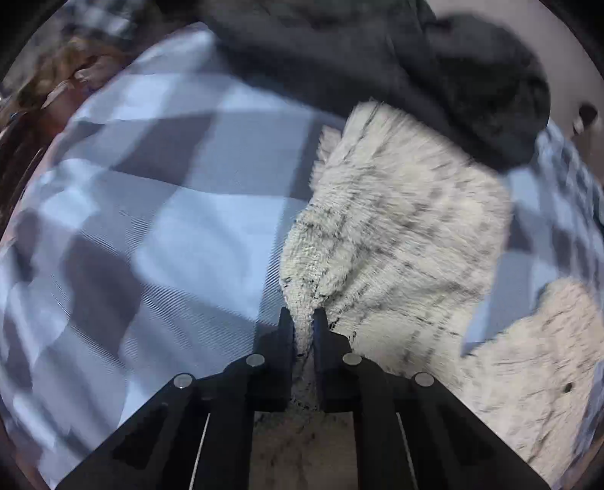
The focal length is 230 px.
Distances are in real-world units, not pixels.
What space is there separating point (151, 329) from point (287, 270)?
3.53 inches

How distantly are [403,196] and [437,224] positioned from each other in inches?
1.29

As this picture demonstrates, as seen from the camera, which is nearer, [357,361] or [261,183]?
[357,361]

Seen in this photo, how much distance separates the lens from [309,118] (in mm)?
184

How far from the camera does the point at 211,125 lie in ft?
0.570

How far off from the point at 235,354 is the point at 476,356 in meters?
0.173

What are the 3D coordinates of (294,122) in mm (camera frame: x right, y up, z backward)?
(-6, 106, -181)

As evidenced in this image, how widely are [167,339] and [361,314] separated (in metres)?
0.116

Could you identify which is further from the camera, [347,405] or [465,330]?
[465,330]

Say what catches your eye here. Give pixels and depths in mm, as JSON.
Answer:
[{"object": "cream jacket", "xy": [397, 240], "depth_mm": 141}]

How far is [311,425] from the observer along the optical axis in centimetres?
10.2

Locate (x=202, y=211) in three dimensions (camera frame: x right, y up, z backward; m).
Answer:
(-0.066, 0.023, -0.144)

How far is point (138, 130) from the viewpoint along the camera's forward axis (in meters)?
0.168

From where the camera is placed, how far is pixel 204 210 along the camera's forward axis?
0.145 m

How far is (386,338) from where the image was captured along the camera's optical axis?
0.127m

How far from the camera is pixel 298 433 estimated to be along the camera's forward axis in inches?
3.94

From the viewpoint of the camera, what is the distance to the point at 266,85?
0.197 m

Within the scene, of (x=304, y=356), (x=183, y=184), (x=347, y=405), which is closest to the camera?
(x=347, y=405)
